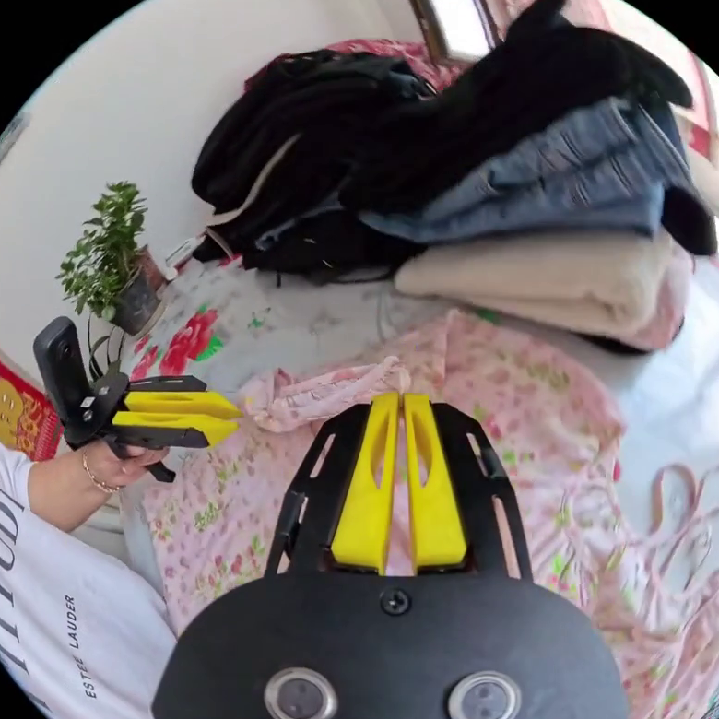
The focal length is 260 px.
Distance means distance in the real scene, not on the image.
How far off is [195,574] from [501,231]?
2.095 feet

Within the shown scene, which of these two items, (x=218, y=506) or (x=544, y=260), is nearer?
(x=544, y=260)

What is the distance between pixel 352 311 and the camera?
1.551ft

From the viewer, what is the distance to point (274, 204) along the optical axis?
45.6 centimetres

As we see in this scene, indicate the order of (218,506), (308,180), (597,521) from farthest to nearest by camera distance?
(308,180) > (218,506) > (597,521)

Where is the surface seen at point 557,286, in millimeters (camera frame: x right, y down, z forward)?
(195, -82, 212)

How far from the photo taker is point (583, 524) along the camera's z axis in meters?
0.166

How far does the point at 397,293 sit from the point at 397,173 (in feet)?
0.671

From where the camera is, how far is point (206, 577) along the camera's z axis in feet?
0.843

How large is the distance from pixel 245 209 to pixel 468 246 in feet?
1.396

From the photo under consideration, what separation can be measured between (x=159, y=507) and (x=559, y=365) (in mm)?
710

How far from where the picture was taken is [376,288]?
0.493 meters

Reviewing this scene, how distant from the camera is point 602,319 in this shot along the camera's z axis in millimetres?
192

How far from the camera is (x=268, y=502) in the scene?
0.300 m

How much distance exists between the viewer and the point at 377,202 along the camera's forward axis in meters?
0.377

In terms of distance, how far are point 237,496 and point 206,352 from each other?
389 millimetres

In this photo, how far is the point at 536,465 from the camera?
0.735 feet

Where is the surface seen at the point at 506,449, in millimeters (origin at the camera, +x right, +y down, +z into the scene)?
(163, 96, 247)

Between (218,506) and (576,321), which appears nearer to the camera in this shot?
(576,321)

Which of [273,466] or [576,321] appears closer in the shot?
[576,321]

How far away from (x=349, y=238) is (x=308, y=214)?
0.112 meters

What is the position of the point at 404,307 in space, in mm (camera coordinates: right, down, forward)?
(75, -89, 436)

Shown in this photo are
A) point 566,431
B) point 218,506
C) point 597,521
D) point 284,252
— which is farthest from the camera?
point 284,252
